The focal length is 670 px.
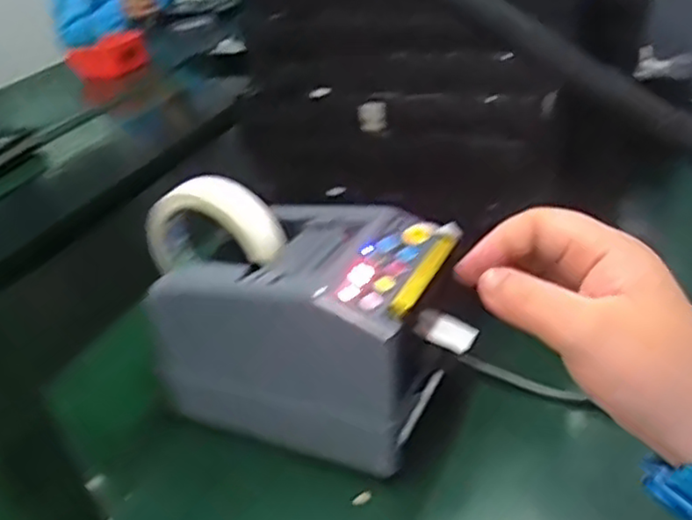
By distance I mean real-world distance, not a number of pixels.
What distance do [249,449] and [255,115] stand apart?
0.259 m

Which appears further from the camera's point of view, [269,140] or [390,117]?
[269,140]

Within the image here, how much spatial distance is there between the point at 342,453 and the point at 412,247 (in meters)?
0.134

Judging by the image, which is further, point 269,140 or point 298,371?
point 269,140

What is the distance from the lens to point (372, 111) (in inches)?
19.73

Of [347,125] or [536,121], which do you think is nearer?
[536,121]

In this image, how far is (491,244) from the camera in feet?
0.985

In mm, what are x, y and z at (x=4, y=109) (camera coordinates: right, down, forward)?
(-706, -312, 1397)

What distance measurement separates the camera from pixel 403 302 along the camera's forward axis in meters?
0.366

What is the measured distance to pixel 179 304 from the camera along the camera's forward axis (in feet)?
1.376

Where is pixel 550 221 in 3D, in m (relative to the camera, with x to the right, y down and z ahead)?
(0.085, -0.016, 0.281)

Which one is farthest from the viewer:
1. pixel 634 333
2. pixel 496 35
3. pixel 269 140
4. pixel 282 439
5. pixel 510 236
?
pixel 269 140

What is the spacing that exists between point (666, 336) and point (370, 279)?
166 mm

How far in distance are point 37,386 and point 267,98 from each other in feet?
0.890

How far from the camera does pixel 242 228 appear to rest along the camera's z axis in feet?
1.394

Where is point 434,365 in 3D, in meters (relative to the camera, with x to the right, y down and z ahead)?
(0.054, 0.065, 0.412)

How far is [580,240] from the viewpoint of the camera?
0.274 metres

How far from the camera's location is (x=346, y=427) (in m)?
0.405

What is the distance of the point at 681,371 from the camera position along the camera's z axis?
255 millimetres

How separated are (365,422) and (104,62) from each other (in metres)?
1.350

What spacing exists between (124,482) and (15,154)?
86.6 cm

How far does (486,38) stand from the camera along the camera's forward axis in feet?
1.585

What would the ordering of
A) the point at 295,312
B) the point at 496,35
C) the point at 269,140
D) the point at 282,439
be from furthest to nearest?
1. the point at 269,140
2. the point at 496,35
3. the point at 282,439
4. the point at 295,312
